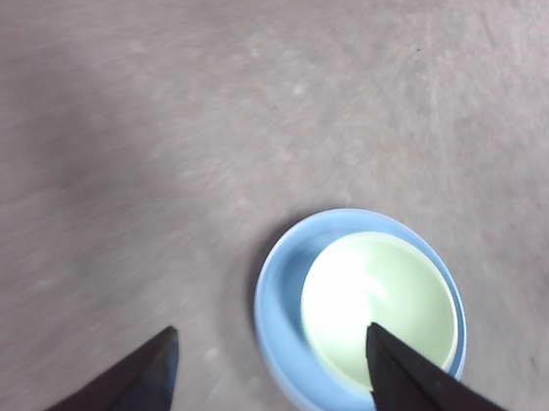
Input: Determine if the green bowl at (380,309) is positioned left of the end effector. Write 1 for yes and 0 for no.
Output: 0
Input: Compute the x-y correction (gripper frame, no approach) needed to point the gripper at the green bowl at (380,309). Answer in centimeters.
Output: right: 10.2 cm; down: 15.2 cm
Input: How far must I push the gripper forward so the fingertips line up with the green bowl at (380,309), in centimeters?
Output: 27.4 cm
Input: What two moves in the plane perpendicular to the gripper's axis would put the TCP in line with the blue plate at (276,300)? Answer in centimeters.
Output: right: 0.2 cm; down: 12.9 cm
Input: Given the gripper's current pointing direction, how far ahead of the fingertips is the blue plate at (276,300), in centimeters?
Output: 25.0 cm
